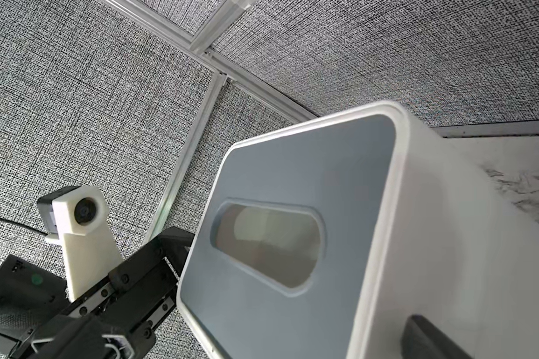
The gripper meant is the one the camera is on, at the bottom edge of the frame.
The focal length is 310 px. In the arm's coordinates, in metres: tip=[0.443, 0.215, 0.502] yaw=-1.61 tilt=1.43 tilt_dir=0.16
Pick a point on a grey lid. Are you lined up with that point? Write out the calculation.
Grey lid: pixel (278, 331)
Going straight down, the gripper lands at: (315, 357)
Error right in the image ≈ -0.019 m
Error up in the image ≈ 0.014 m
Image right, in the arm's axes = (cos(yaw), sin(yaw)) = (cos(-1.61), sin(-1.61)) = (-0.039, -0.999)
Image up, in the arm's axes = (-sin(yaw), cos(yaw)) = (0.999, -0.039)
Move = error right × image right + error up × image up = -0.019 × (-0.039, -0.999) + 0.014 × (0.999, -0.039) = (0.015, 0.018) m
Goal = tip + move = (0.443, 0.215) + (0.015, 0.018) = (0.458, 0.233) m
Length of the move = √(0.015² + 0.018²) = 0.023 m
Lined up (within 0.02 m)? 0.023 ≥ 0.02, so no
